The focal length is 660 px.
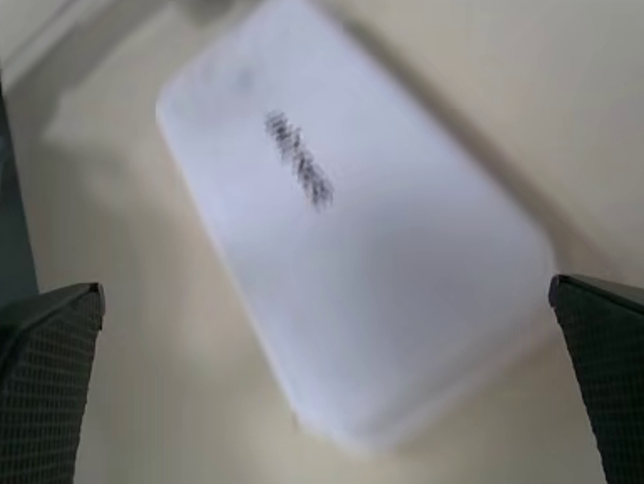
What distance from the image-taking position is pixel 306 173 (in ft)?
0.681

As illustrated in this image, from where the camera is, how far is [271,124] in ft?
0.746

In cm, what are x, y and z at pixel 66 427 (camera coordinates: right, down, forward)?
(-3.2, 2.4, 8.1)

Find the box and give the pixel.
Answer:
(358,225)

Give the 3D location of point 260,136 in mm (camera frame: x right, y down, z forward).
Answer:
(-22, -36, 227)

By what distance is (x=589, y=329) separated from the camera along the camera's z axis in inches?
3.60

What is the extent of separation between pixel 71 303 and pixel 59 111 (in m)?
0.323

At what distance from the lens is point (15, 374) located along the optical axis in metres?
0.067

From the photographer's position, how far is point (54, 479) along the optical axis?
0.076m

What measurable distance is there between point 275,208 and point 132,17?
0.758ft

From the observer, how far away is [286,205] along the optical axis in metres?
0.205

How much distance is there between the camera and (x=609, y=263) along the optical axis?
0.593 ft

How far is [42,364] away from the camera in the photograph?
0.075m
